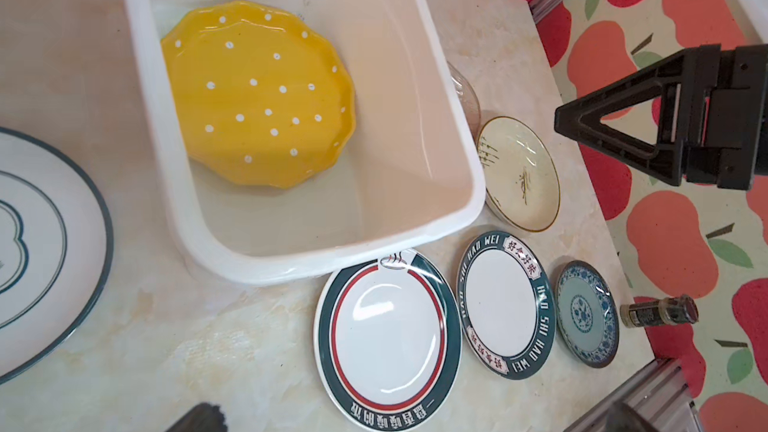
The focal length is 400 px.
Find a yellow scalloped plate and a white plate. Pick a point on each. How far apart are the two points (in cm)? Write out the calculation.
Yellow scalloped plate: at (261, 81), depth ~ 42.1 cm
White plate: at (524, 189), depth ~ 64.2 cm
Gap across the image ~ 35.8 cm
Depth gap = 64.2 - 42.1 = 22.1 cm
Distance = sqrt(gap across the image**2 + depth gap**2) = sqrt(35.8**2 + 22.1**2) = 42.1 cm
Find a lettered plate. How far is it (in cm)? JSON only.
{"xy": [504, 294], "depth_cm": 55.2}
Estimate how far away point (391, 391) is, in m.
0.419
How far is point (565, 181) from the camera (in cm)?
72.3
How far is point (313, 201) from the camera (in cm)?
43.7
